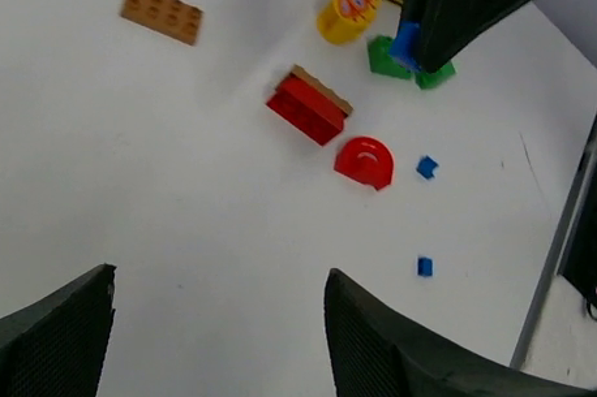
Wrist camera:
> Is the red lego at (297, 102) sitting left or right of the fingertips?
right
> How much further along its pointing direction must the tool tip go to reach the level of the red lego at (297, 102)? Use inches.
around 10.0 inches
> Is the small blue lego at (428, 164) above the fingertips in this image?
yep
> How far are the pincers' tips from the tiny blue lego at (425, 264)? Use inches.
around 13.5 inches
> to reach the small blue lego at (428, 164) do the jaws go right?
yep
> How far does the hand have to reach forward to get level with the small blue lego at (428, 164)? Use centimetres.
around 26.7 centimetres
